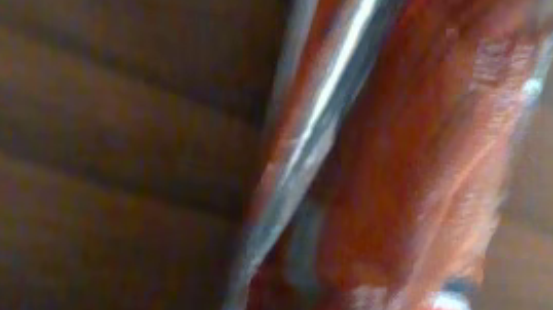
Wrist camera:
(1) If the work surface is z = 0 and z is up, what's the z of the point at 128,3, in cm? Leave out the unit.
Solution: 0.0
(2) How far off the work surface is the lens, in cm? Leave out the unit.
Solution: 8.2
